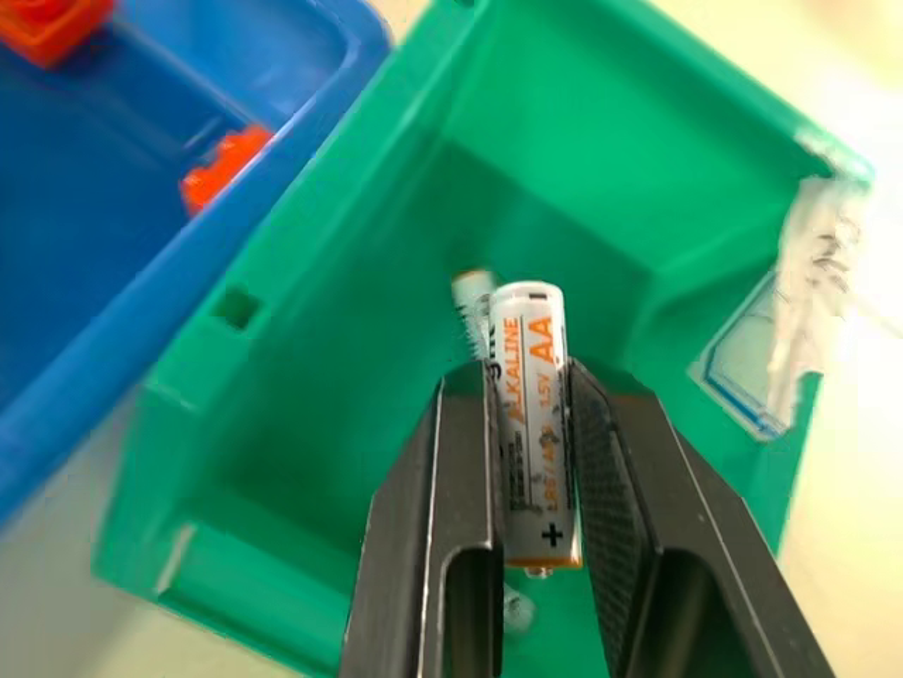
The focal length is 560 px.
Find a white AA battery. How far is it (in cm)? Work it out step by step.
Pixel: (526, 425)
Edges: (522, 281), (547, 572)
Span in pixels = sqrt((547 - 522)^2 + (572 - 281)^2) = 292 px
Physical span ≈ 5.0 cm
Depth = focal length * physical span / span in pixels = 560 * 5.0 / 292 = 9.6 cm
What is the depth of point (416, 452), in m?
0.070
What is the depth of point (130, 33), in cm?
17.1
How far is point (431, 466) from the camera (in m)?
0.065
